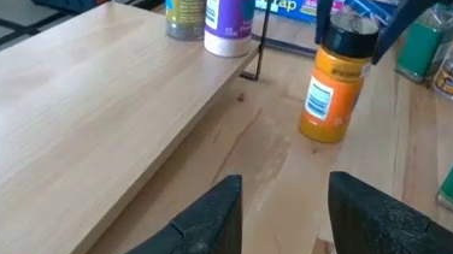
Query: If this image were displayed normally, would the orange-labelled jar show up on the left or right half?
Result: Right
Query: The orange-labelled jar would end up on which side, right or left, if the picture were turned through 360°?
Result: Right
